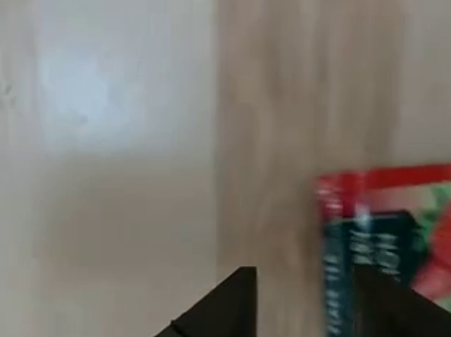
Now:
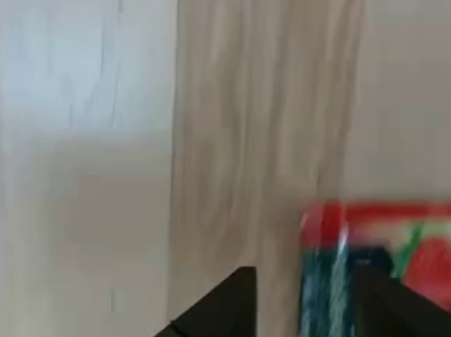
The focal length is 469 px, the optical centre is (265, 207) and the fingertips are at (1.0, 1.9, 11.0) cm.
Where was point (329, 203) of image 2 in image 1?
[345, 172]
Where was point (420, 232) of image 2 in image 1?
[446, 194]
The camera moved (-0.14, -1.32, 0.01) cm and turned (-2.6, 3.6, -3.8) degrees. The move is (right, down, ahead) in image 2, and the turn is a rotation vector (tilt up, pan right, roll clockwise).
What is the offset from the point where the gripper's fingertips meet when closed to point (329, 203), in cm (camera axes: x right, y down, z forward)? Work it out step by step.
Match in image 1: (345, 172)
Lens distortion: small
Corrected for the turn = (345, 172) rotated by (2.6, -3.6, 3.8) degrees = (318, 155)
Shift in y = 155 − 203 = -48 px
Pixels from centre = 155 − 207 = -52 px
Depth = (focal length × move down − pixels from centre × move ahead) / shift = (469 × (-1.32) − (-52) × 0.01) / (-48) = (-619.08 − (-0.52)) / (-48) = -618.56 / (-48) = 12.9 cm
Right of the camera = (x − centre x) × depth / focal length = (329 − 265) × 12.9 / 469 = 1.8 cm
Down from the camera = (y − centre y) × depth / focal length = (203 − 207) × 12.9 / 469 = -0.1 cm
Offset = (right, down, depth) − fingertips = (1.8, -0.1, 12.9) − (1.0, 1.9, 11.0) = (0.8, -2.0, 1.9) cm
Between the fingers? no
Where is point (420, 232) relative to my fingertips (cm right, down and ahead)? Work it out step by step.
Match in image 1: (446, 194)
Lens distortion: small
Corrected for the turn = (446, 194) rotated by (2.6, -3.6, 3.8) degrees = (414, 184)
Shift in y = 184 − 232 = -48 px
Pixels from centre = 184 − 207 = -23 px
Depth = (focal length × move down − pixels from centre × move ahead) / shift = (469 × (-1.32) − (-23) × 0.01) / (-48) = (-619.08 − (-0.23)) / (-48) = -618.85 / (-48) = 12.9 cm
Right of the camera = (x − centre x) × depth / focal length = (420 − 265) × 12.9 / 469 = 4.3 cm
Down from the camera = (y − centre y) × depth / focal length = (232 − 207) × 12.9 / 469 = 0.7 cm
Offset = (right, down, depth) − fingertips = (4.3, 0.7, 12.9) − (1.0, 1.9, 11.0) = (3.3, -1.2, 1.9) cm
Between the fingers? no
